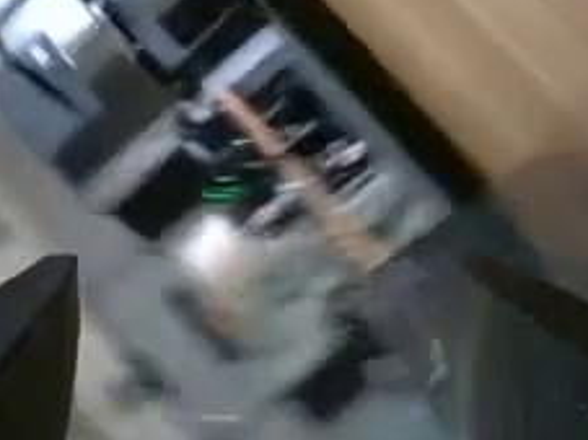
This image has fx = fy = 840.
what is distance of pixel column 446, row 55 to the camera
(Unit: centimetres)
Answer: 28.5 cm
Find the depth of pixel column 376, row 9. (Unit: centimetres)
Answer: 30.8 cm
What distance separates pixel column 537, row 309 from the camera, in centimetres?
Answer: 9.2 cm
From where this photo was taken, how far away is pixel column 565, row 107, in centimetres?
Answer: 23.7 cm
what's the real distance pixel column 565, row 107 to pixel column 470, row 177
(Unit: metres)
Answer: 0.163 m
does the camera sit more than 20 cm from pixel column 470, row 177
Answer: yep
